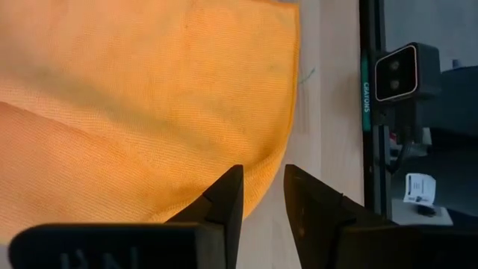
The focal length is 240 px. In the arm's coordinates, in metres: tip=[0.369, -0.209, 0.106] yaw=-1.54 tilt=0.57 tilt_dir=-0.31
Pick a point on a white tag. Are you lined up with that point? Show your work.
White tag: at (415, 187)
Spot straight below the gripper: (227, 181)
Gap right in the image: about 0.192 m
Gap up in the image: about -0.007 m
Image right, in the arm's axes = (cos(yaw), sin(yaw)) = (cos(-1.54), sin(-1.54)) = (0.031, -1.000)
Image up, in the arm's axes = (-sin(yaw), cos(yaw)) = (1.000, 0.031)
Move = gap right * image right + gap up * image up = 0.192 * (0.031, -1.000) + (-0.007) * (1.000, 0.031) = (-0.001, -0.192) m
Target = tip + move = (0.369, -0.209) + (-0.001, -0.192) = (0.368, -0.401) m
Distance to move = sqrt((-0.001)^2 + (-0.192)^2) = 0.192 m
Lined up (within 0.02 m)? 0.192 >= 0.02, so no
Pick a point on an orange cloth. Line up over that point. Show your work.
Orange cloth: at (148, 82)
Spot straight below the gripper: (227, 181)
Gap right in the image: about -0.071 m
Gap up in the image: about 0.086 m
Image right, in the arm's axes = (cos(yaw), sin(yaw)) = (cos(-1.54), sin(-1.54)) = (0.031, -1.000)
Image up, in the arm's axes = (-sin(yaw), cos(yaw)) = (1.000, 0.031)
Move = gap right * image right + gap up * image up = -0.071 * (0.031, -1.000) + 0.086 * (1.000, 0.031) = (0.084, 0.074) m
Target = tip + move = (0.369, -0.209) + (0.084, 0.074) = (0.453, -0.135) m
Distance to move = sqrt(0.084^2 + 0.074^2) = 0.112 m
Lined up to begin with (within 0.02 m)? 0.112 >= 0.02, so no
